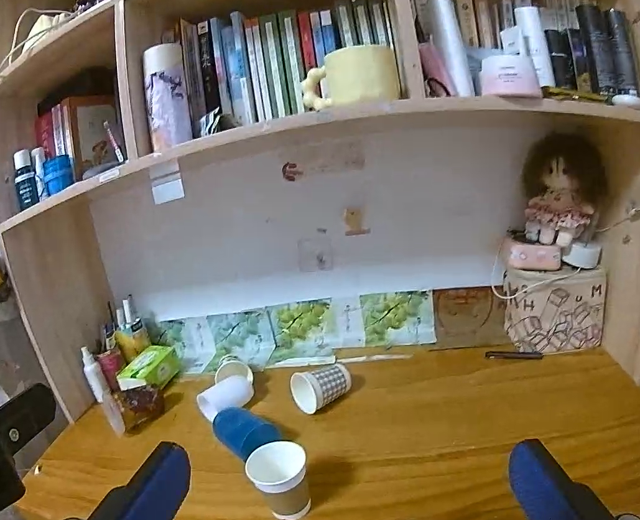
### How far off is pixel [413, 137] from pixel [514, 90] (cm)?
32.7 centimetres

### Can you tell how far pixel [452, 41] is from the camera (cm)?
43.9 centimetres

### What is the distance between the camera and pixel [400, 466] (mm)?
446 millimetres

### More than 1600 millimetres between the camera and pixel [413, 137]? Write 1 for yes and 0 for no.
0

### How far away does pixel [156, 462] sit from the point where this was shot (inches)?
3.4 inches

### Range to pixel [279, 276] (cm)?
82.5 centimetres

